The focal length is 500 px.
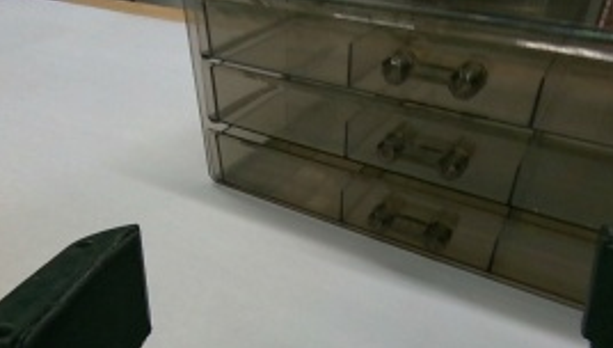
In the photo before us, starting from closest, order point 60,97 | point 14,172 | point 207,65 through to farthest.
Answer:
point 207,65 < point 14,172 < point 60,97

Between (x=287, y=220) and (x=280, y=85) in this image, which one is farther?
(x=287, y=220)

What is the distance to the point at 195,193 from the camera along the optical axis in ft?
0.882

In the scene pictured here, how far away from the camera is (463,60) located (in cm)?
17.5

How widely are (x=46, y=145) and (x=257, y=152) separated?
156mm

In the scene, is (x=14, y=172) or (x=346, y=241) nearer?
(x=346, y=241)

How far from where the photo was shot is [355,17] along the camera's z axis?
190mm

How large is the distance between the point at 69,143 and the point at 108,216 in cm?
9.1

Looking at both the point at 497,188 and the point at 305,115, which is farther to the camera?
the point at 305,115

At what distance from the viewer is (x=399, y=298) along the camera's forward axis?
20.1 cm

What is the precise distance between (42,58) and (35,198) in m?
0.231

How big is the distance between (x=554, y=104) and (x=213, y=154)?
16.5 cm

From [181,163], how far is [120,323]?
0.219 m

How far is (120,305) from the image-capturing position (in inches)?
3.22

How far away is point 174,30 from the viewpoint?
510 mm

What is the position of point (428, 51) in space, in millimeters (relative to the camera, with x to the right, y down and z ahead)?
(44, -43, 180)

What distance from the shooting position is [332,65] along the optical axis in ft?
0.670

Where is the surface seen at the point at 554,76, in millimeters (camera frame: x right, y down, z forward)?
(81, -31, 162)

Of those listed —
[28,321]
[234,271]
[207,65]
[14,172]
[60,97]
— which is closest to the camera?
[28,321]

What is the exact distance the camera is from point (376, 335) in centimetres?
18.6

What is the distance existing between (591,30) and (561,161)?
0.044 metres

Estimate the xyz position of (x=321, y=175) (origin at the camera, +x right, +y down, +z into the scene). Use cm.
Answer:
(0.7, 0.1, 23.2)

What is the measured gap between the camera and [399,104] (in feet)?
0.640
